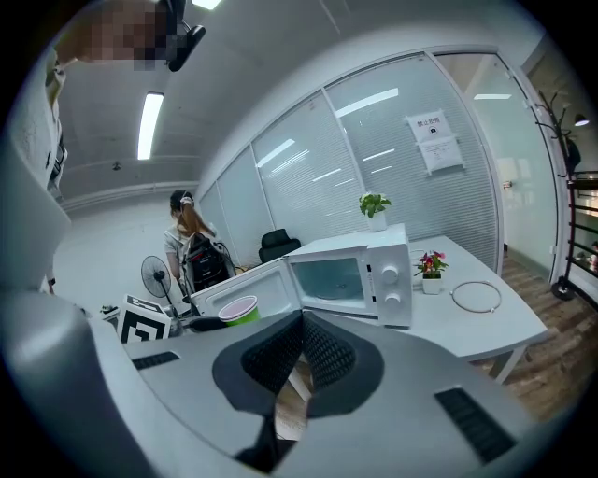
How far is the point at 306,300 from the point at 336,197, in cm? Somewhere around 99.2 centimeters.
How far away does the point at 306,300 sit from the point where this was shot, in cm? It's roughly 58.9 centimeters from the lens.
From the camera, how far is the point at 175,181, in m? I'd say 2.221 meters.
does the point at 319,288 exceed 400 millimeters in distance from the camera yes
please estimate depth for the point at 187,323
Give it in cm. Its depth is about 17.7 centimeters.
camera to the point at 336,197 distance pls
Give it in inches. Around 49.7 inches.
